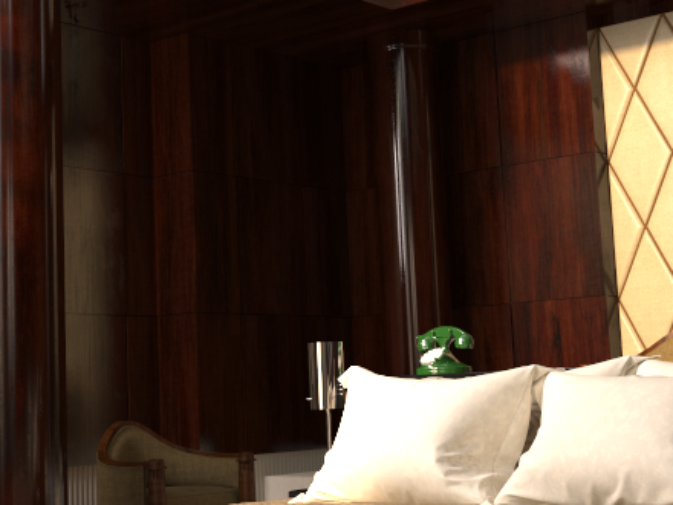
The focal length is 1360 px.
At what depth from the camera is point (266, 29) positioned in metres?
5.88

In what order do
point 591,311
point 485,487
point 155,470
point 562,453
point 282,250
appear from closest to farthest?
point 562,453 → point 485,487 → point 155,470 → point 591,311 → point 282,250

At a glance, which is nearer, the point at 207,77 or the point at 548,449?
the point at 548,449

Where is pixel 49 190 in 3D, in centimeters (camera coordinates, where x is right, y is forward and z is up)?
(-91, 427, 20)

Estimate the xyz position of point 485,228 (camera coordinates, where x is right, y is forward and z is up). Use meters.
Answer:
(0.66, 6.09, 0.11)

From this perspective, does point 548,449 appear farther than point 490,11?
No

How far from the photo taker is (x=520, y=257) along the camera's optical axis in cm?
596

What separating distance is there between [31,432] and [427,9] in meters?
2.57

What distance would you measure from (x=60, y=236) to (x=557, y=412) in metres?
2.17

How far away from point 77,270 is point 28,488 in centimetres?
157

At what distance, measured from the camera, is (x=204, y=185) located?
582cm

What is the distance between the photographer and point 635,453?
2431 millimetres

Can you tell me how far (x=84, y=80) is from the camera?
18.6 feet

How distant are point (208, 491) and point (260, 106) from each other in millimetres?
1971

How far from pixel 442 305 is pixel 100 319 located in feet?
4.83

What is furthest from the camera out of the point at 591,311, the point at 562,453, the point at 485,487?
the point at 591,311

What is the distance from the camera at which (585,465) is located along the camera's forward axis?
2.49 m

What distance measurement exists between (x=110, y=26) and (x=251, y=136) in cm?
82

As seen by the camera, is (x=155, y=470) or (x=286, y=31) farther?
(x=286, y=31)

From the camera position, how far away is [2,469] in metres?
4.11

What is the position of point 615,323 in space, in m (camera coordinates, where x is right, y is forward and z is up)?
(1.16, 5.74, -0.29)

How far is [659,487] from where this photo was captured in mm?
2396

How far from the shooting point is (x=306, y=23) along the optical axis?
581cm
